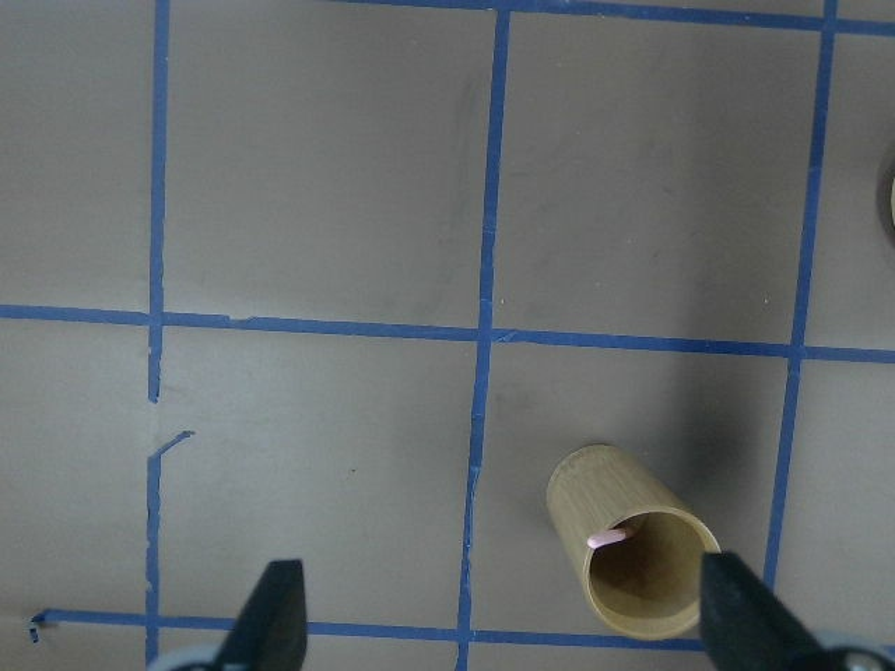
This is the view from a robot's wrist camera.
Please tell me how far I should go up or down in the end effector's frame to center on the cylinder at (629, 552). Shift 13.6 centimetres down.
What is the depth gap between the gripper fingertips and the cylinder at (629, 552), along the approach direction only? It's 30.3 centimetres.
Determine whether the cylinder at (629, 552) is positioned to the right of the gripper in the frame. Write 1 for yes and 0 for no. 1
